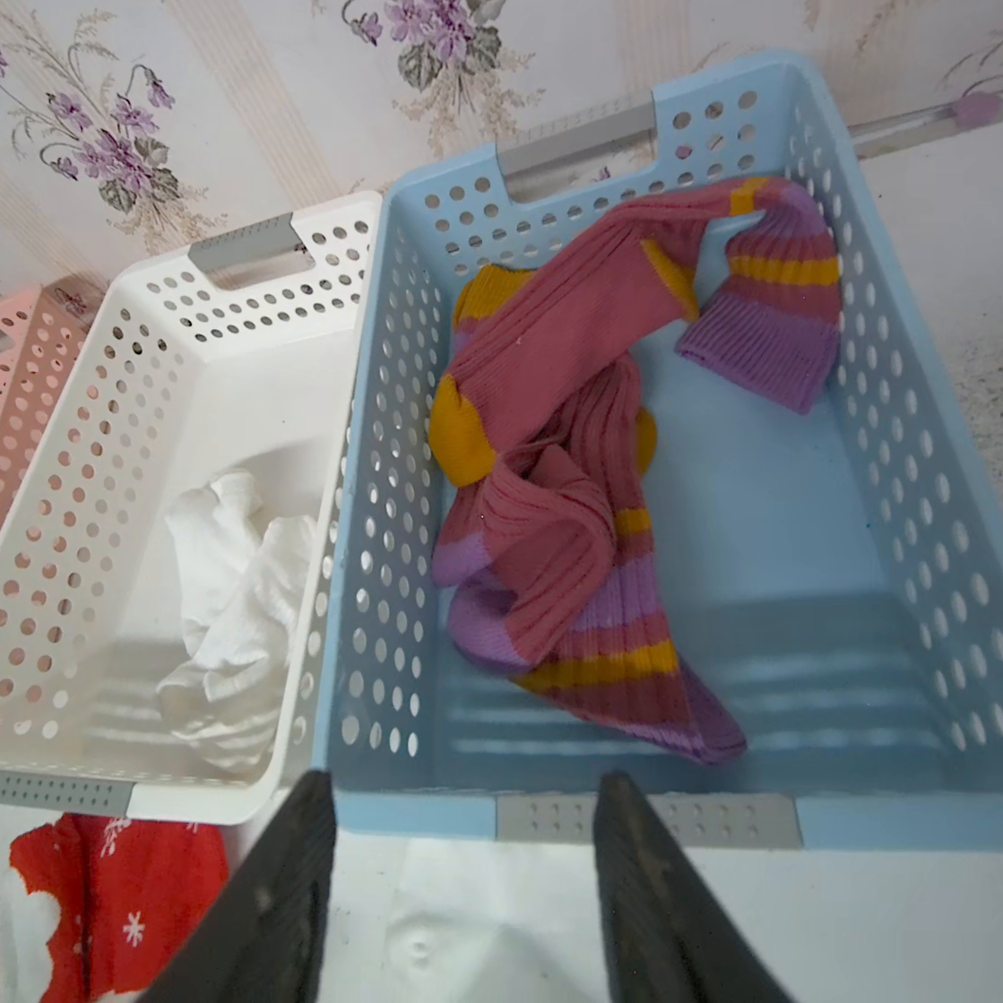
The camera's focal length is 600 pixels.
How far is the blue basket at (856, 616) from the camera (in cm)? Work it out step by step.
Physical size ≈ 29.9 cm
Edge pixels: (711, 843), (719, 68)
Size in pixels = √((719 - 711)² + (843 - 68)²) = 775 px
Distance = focal length × physical size / size in pixels = 600 × 29.9 / 775 = 23.1 cm
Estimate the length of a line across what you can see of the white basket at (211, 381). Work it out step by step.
Physical size ≈ 30.6 cm
Edge pixels: (100, 812), (172, 253)
Size in pixels = √((172 - 100)² + (812 - 253)²) = 564 px
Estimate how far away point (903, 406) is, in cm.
20.6
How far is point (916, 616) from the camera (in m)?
0.214
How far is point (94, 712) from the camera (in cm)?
35.0
